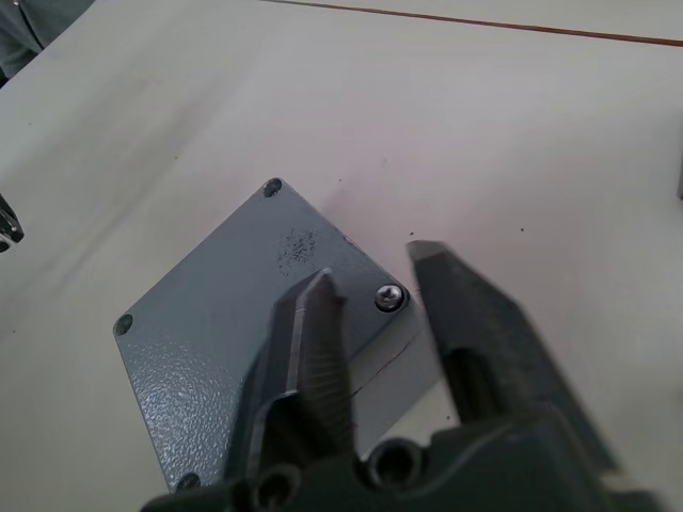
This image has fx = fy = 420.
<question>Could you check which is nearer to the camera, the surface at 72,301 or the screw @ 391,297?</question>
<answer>The screw @ 391,297 is nearer the lens.</answer>
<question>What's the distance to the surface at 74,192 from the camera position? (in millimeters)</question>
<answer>280 millimeters.</answer>
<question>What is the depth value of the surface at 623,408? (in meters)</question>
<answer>Roughly 0.121 meters from the viewpoint.</answer>
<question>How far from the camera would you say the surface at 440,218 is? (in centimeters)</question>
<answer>Looks like 16.9 centimeters.</answer>
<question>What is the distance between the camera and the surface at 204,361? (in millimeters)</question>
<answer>It's about 107 millimeters away.</answer>
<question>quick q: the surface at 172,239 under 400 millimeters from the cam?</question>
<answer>yes</answer>
